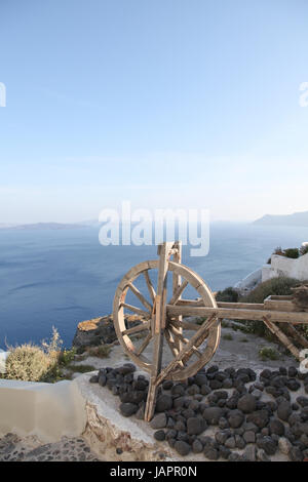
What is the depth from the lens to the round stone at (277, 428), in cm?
427.3
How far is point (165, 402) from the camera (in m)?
4.945
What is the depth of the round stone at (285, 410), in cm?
452.3
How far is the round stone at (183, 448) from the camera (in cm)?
407.0
